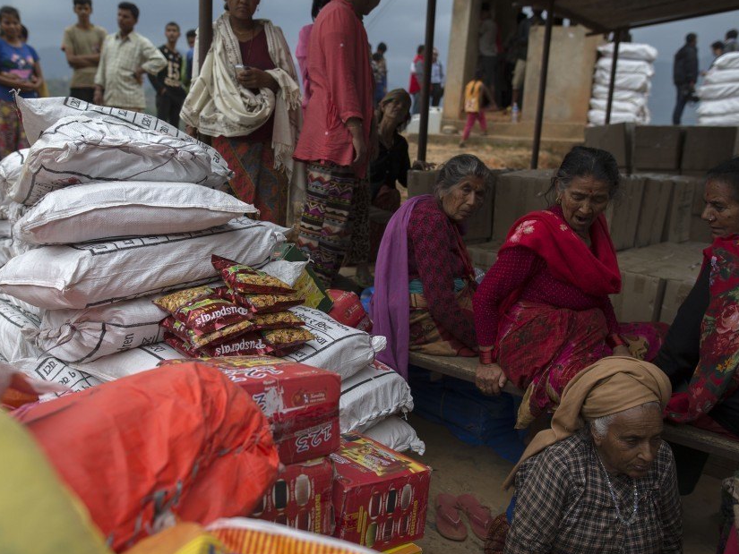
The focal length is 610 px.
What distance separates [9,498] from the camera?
52 cm

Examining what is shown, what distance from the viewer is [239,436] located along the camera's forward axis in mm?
1065

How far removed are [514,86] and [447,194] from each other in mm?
10456

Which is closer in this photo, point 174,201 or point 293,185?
point 174,201

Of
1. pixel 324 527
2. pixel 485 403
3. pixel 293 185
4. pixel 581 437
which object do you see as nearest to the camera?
pixel 324 527

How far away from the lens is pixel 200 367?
110 cm

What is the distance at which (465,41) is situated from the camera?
38.5 ft

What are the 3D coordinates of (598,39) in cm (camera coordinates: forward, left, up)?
(1164, -428, 445)

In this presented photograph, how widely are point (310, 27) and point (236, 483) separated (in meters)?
3.20

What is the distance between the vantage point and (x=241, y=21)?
3.28 m

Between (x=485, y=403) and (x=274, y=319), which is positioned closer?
(x=274, y=319)

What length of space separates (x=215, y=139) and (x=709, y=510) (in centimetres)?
304

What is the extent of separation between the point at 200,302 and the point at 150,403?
1180mm

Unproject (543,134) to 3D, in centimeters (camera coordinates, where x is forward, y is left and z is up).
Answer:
(1140, -318, 262)

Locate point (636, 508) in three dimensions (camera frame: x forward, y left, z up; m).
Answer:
(1.88, -0.79, -0.69)

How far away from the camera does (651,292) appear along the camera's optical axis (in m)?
3.47

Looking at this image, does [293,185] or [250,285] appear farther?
[293,185]

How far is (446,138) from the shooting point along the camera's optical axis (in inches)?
441

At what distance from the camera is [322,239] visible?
3285 mm

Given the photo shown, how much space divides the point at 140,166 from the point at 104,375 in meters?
0.78

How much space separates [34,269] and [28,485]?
1763mm

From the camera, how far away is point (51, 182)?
220 cm

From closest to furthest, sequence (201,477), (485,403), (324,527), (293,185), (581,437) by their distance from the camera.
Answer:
(201,477) < (324,527) < (581,437) < (485,403) < (293,185)
